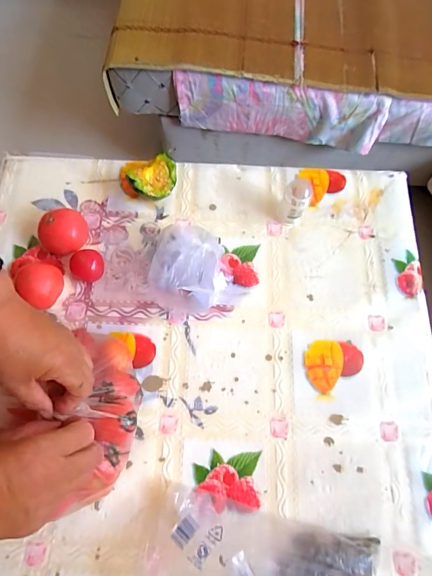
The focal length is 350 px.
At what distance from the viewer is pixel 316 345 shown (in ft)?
1.67

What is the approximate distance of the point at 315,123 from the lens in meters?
0.83

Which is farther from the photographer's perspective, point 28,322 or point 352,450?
point 352,450

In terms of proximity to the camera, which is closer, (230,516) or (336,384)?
(230,516)

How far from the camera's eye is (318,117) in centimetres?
81.8

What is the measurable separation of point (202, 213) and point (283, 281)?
0.17 m

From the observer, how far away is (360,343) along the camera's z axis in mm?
513

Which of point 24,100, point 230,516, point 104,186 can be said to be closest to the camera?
point 230,516

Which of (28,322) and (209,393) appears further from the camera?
(209,393)

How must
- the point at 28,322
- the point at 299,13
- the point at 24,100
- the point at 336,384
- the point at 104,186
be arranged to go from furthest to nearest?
the point at 24,100 > the point at 299,13 > the point at 104,186 > the point at 336,384 > the point at 28,322

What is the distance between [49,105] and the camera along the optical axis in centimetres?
168.7

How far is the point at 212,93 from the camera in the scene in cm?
79.2

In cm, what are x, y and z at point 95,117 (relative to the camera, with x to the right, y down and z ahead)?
(-58.0, -82.4, 170.1)

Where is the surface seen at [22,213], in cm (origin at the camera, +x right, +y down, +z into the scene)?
(-31.7, -12.1, 57.5)

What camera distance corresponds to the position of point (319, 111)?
2.638ft

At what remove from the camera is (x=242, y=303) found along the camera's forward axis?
20.88 inches

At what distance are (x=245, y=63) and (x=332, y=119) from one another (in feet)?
0.79

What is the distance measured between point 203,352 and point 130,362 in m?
0.10

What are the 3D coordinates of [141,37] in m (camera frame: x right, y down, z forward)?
(-0.171, -0.574, 0.806)

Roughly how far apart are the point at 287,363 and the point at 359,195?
1.041 ft

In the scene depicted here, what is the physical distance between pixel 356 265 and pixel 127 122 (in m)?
1.49

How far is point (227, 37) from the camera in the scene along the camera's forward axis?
0.78 metres

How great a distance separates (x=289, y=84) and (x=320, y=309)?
52.1 cm
